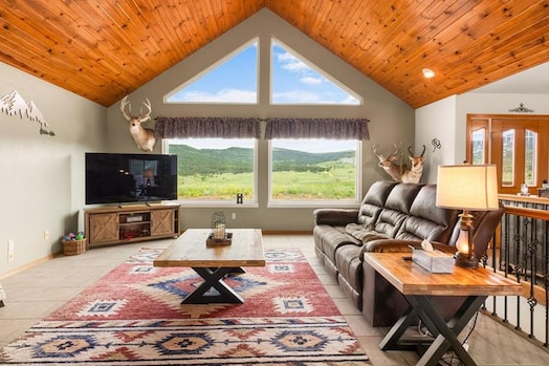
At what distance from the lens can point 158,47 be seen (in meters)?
5.18

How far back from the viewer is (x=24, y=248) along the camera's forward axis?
4.09m

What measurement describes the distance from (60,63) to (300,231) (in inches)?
180

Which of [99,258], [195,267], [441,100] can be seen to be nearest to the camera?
[195,267]

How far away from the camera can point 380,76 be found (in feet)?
19.8

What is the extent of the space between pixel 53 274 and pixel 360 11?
494cm

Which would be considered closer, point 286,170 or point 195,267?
point 195,267

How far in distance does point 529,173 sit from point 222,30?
5728mm

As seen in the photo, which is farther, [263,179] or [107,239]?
[263,179]

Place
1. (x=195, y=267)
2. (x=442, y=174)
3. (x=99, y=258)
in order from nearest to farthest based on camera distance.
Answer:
(x=442, y=174)
(x=195, y=267)
(x=99, y=258)

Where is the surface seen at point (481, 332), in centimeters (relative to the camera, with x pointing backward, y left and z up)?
(-270, -157, -113)

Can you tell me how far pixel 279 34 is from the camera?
6333 millimetres

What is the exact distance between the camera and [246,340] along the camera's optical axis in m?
2.47

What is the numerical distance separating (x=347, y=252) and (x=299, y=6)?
4065 millimetres

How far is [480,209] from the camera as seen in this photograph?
2.10m

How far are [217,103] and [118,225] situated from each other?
2739 mm

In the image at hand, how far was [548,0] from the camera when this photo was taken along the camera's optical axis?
2.97 meters

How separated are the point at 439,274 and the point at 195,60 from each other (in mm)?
5612

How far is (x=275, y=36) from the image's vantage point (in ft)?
20.8

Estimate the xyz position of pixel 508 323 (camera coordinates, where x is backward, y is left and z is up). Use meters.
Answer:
(-2.83, -1.86, -1.11)

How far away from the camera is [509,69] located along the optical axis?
420 cm

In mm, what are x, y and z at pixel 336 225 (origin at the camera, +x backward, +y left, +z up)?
(-4663, -829, -571)

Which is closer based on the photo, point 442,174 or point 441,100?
point 442,174
